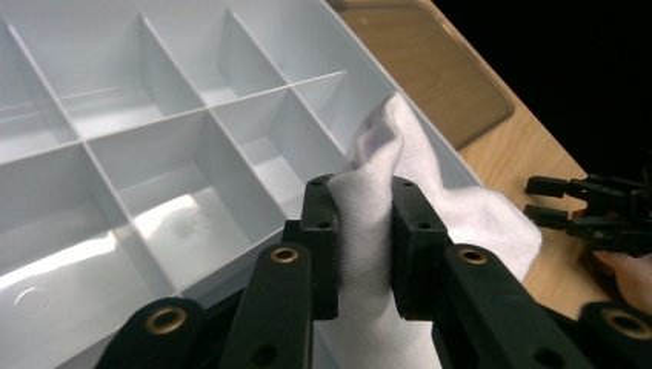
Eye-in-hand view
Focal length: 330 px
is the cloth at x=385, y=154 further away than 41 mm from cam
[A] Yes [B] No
[A] Yes

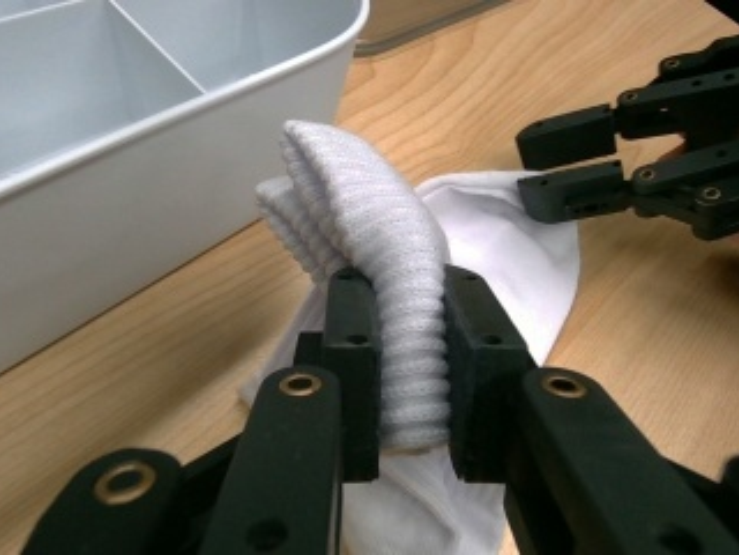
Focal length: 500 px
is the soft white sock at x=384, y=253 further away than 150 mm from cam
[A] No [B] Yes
[A] No

